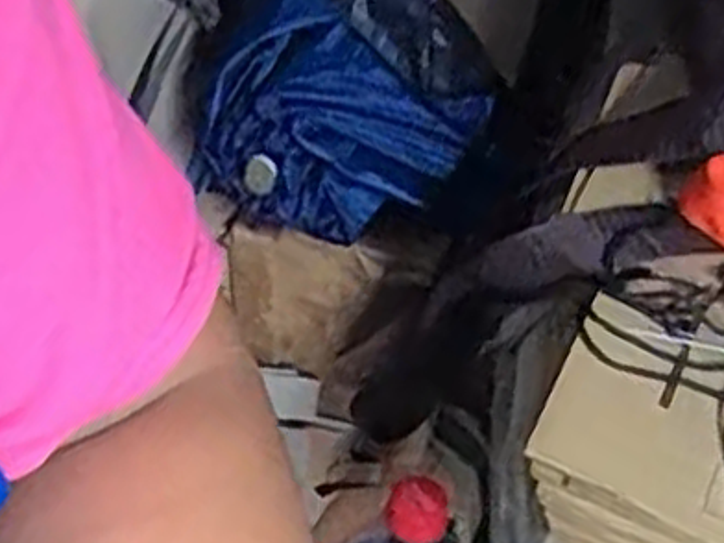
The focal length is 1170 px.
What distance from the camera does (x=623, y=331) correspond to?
0.444 m

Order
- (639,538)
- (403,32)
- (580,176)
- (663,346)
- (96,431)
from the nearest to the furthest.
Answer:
(96,431), (639,538), (663,346), (580,176), (403,32)

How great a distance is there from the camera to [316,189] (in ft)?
1.871

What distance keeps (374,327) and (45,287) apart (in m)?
0.374

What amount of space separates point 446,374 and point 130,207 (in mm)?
350

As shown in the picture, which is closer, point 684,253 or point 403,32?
point 684,253

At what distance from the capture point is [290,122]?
1.811ft

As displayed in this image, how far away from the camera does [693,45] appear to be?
60.4 cm

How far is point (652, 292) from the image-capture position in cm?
45.0

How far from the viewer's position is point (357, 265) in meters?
0.584

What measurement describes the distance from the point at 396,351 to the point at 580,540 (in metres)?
0.216

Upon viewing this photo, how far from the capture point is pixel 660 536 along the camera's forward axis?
0.399m

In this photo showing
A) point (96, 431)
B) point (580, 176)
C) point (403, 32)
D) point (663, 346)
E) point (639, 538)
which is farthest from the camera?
point (403, 32)

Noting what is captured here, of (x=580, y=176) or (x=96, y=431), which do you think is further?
(x=580, y=176)

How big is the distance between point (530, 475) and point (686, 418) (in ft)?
0.201

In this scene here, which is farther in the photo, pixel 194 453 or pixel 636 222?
pixel 636 222

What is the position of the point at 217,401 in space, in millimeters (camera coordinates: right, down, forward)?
(-34, 31, 277)

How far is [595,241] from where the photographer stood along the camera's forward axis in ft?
1.563

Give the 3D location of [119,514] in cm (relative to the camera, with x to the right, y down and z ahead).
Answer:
(-5.5, 5.5, 26.2)

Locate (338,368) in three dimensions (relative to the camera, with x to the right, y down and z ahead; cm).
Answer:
(-1.3, 5.2, 63.5)

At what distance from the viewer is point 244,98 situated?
55.0 centimetres

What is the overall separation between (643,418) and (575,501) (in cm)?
4.4

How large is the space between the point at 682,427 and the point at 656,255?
7.6 centimetres
